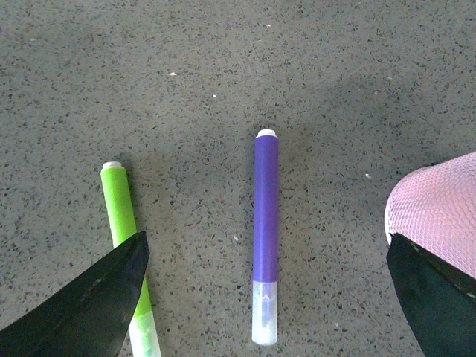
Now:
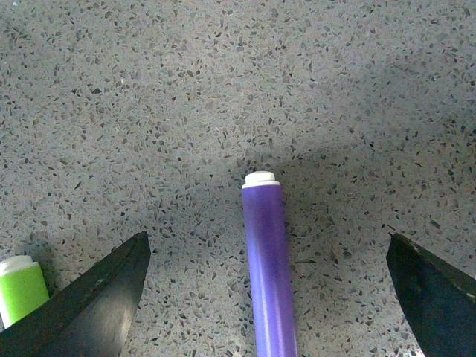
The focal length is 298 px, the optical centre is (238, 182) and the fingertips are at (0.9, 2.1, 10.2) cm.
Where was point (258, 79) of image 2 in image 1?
[271, 79]
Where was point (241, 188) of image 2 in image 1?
[254, 139]
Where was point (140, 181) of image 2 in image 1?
[193, 129]
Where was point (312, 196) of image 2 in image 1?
[296, 151]
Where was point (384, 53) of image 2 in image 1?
[348, 74]
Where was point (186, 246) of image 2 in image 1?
[216, 171]
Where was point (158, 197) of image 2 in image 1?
[203, 140]
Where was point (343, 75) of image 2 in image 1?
[323, 84]
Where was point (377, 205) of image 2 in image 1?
[335, 161]
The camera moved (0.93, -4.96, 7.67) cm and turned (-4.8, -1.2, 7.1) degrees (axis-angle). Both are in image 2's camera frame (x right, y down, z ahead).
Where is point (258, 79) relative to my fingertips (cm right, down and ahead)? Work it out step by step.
Same point in image 1: (271, 79)
Lens distortion: small
With the camera's turn undone = (271, 79) rotated by (4.8, 1.2, -7.1) degrees = (264, 46)
Parallax in y = 46 - 79 = -33 px
Pixels from centre = 46 - 182 = -136 px
Depth = (focal length × move down - pixels from centre × move ahead) / parallax = (298 × (-4.96) - (-136) × 7.67) / (-33) = (-1478.08 - (-1043.12)) / (-33) = -434.96 / (-33) = 13.2 cm
Right of the camera = (x - centre x) × depth / focal length = (258 - 238) × 13.2 / 298 = 0.9 cm
Down from the camera = (y - centre y) × depth / focal length = (79 - 182) × 13.2 / 298 = -4.6 cm
From the fingertips = (right, down, depth) - fingertips = (0.9, -4.6, 13.2) - (0.9, 2.1, 10.2) = (0.0, -6.7, 3.0) cm
Between the fingers? no
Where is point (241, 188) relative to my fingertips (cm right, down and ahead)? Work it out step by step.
Same point in image 1: (254, 139)
Lens distortion: small
With the camera's turn undone = (254, 139) rotated by (4.8, 1.2, -7.1) degrees = (253, 111)
Parallax in y = 111 - 188 = -77 px
Pixels from centre = 111 - 182 = -71 px
Depth = (focal length × move down - pixels from centre × move ahead) / parallax = (298 × (-4.96) - (-71) × 7.67) / (-77) = (-1478.08 - (-544.57)) / (-77) = -933.51 / (-77) = 12.1 cm
Right of the camera = (x - centre x) × depth / focal length = (241 - 238) × 12.1 / 298 = 0.1 cm
Down from the camera = (y - centre y) × depth / focal length = (188 - 182) × 12.1 / 298 = 0.2 cm
From the fingertips = (right, down, depth) - fingertips = (0.1, 0.2, 12.1) - (0.9, 2.1, 10.2) = (-0.8, -1.9, 1.9) cm
Between the fingers? no
